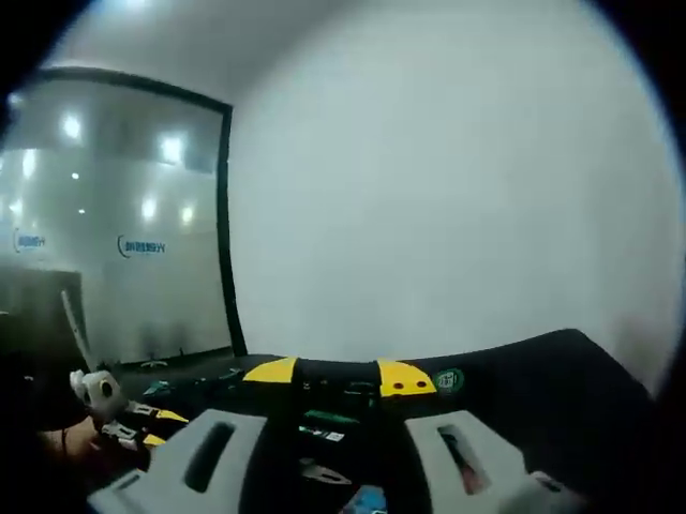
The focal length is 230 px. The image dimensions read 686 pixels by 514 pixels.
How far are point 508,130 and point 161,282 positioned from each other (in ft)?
4.330

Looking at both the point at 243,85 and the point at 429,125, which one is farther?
the point at 243,85

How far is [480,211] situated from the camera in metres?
0.450

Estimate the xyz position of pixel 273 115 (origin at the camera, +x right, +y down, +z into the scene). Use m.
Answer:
(-0.320, -0.669, 0.874)

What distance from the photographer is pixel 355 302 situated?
65.6cm

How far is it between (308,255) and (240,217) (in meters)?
0.474

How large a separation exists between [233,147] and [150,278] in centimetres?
83.0

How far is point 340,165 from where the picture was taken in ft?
2.220

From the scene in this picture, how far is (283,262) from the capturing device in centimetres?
82.2

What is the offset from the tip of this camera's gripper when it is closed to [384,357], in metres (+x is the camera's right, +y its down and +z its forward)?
(0.110, 0.231, 0.473)

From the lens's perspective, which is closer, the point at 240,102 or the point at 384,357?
the point at 384,357

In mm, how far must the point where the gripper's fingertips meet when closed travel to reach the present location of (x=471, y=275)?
449

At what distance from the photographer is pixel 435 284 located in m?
0.521

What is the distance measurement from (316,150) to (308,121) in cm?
15.6

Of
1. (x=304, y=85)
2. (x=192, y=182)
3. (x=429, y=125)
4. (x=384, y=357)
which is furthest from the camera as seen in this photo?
(x=192, y=182)

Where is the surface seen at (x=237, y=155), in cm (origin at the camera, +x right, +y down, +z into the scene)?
(-56.2, -54.8, 103.5)

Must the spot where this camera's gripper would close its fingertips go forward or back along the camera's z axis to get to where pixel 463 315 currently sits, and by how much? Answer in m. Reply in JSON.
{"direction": "forward", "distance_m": 0.351}

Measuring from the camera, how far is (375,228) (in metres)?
0.613

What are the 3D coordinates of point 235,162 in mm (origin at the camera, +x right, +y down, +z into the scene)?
(-575, -515, 1045)

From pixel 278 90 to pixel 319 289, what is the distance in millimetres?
985

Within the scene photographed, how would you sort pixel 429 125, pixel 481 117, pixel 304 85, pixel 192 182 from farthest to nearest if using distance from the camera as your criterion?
1. pixel 192 182
2. pixel 304 85
3. pixel 429 125
4. pixel 481 117

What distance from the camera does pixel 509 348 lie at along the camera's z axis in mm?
362

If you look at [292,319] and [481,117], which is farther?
[292,319]

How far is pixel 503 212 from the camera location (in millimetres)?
416

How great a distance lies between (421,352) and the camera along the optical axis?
53.7 cm

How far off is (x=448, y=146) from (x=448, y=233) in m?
0.229

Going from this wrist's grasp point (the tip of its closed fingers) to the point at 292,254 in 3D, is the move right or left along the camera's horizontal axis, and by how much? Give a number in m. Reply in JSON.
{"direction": "left", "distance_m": 0.190}
